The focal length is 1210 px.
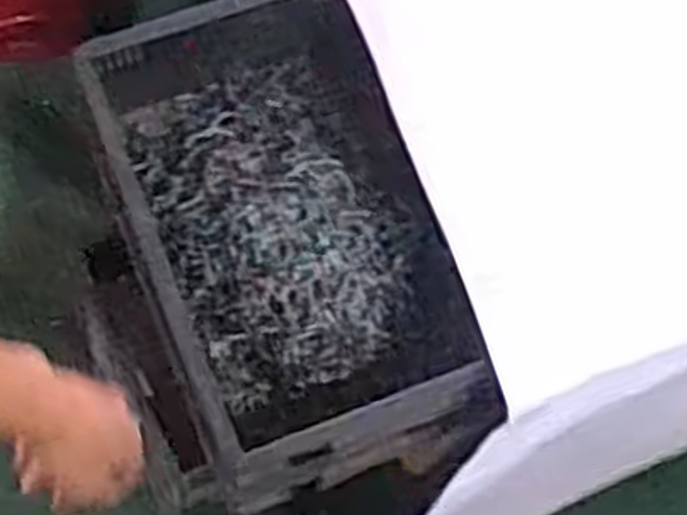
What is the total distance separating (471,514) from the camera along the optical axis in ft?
4.259

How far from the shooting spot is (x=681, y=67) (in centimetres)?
125.0

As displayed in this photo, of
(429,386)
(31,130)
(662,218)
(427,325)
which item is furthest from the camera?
(31,130)

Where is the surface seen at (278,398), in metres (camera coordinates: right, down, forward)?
(-0.051, 0.109, 0.935)

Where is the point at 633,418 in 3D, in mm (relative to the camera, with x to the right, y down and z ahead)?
(303, 169, 1289)

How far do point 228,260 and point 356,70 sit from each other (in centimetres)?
19.4

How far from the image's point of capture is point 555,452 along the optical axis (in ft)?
4.206

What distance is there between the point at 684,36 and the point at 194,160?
0.561m

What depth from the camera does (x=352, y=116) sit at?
991mm

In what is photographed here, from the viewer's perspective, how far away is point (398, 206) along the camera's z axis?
3.154 feet

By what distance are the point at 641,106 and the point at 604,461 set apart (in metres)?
0.382

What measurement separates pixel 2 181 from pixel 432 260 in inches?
27.59

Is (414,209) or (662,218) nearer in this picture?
(414,209)

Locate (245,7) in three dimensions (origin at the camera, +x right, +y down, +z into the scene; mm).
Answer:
(-75, -192, 926)

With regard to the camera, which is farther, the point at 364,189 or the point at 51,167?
the point at 51,167

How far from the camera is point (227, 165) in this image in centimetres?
95.7

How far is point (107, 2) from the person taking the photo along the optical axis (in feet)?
3.322

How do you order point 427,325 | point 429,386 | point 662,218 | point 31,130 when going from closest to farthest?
point 429,386
point 427,325
point 662,218
point 31,130

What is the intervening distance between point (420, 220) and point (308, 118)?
0.127m

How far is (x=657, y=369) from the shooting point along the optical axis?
50.00 inches

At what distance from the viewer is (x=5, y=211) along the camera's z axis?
4.847 feet

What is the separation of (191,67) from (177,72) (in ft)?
0.042

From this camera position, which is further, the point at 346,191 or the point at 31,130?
the point at 31,130
